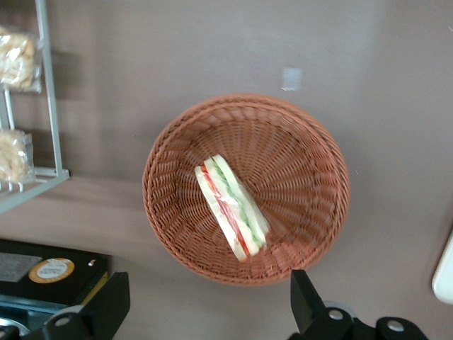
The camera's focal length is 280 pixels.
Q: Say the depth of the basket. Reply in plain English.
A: It's 41.7 cm away.
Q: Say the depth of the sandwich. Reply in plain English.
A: It's 35.8 cm away.
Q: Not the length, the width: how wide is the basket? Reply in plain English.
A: Around 29.3 cm, I'd say.
